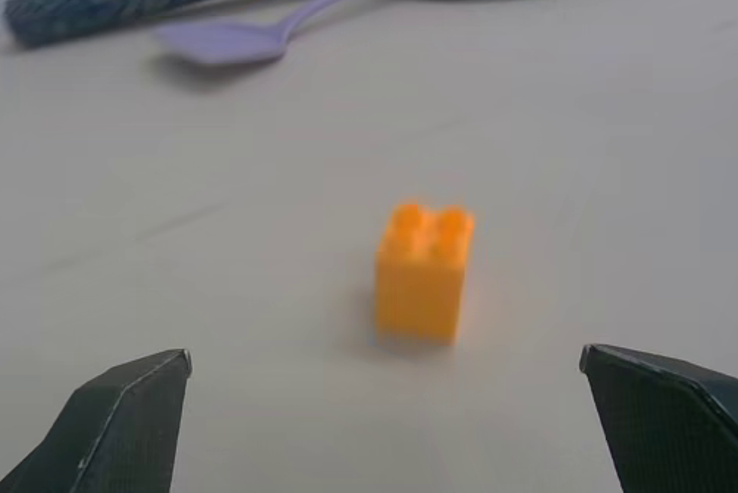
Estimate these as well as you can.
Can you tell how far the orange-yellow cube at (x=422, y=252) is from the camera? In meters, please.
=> 0.181
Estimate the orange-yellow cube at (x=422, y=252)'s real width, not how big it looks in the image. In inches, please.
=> 1.1
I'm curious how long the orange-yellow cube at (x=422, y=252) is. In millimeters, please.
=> 43
